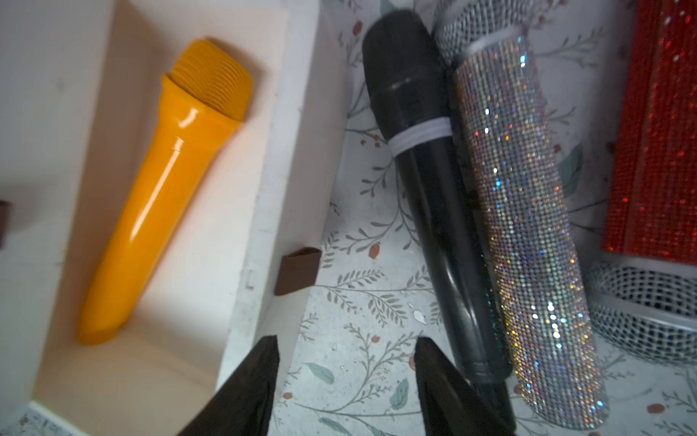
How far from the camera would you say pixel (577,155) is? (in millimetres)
150 mm from the camera.

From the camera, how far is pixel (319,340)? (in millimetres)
About 189 mm.

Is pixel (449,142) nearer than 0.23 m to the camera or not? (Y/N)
Y

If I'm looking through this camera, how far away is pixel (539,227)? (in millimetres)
120 mm, roughly.

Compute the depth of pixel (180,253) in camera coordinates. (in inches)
Roughly 8.1 in from the viewpoint.

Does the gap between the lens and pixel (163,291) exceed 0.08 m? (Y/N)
Y

